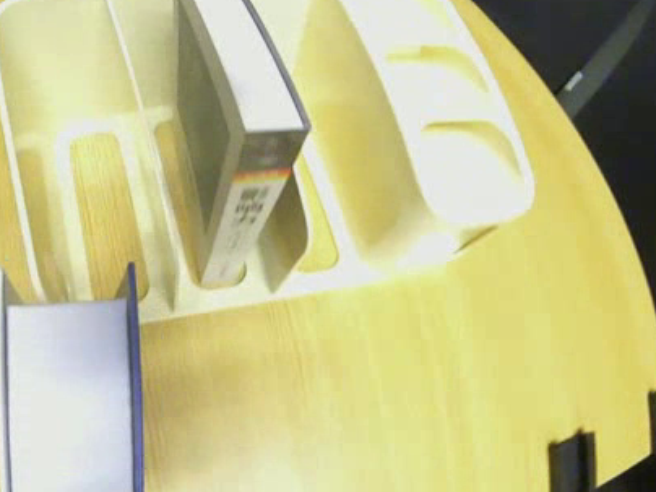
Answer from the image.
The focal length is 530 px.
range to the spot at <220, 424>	0.408 metres
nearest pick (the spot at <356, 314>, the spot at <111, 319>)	the spot at <111, 319>
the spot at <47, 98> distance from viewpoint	0.405 metres
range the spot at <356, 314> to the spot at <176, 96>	0.284 metres
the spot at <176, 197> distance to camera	0.467 metres
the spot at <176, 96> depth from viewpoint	0.480 metres
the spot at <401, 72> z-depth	0.398 metres
